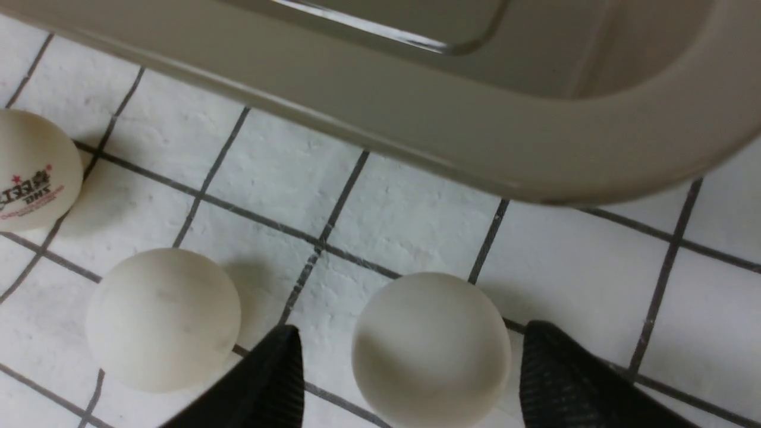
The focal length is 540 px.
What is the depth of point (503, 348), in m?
0.132
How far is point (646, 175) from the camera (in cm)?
6.8
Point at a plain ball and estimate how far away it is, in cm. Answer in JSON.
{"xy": [162, 323], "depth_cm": 13.8}
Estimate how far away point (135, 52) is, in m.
0.090
